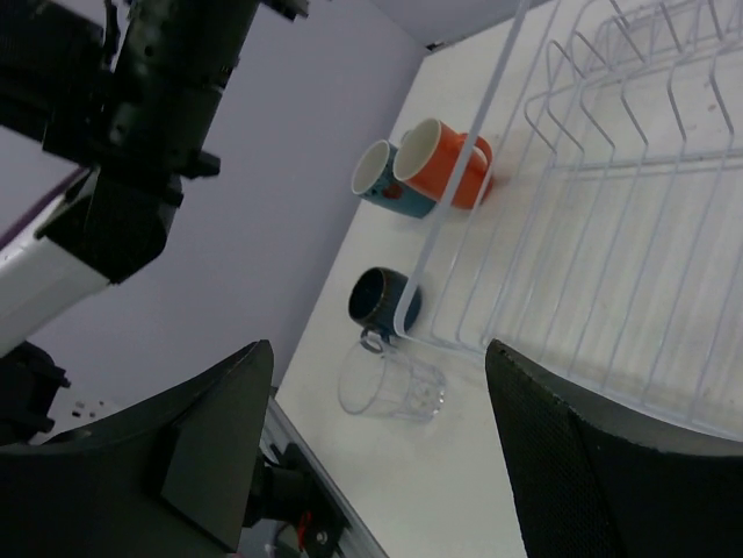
Q1. Which way must the dish rack located at (599, 262) move to be centred horizontally in the photo, right or left?
A1. Left.

Q2. Taking the dish rack located at (599, 262) as the reference point, is the orange mug to the right or to the left in the picture?
A2. Left.

Q3. If the robot picked up the orange mug, which way would it have to carry it in the image to reach the dish rack located at (599, 262), down or up?
A3. Down.

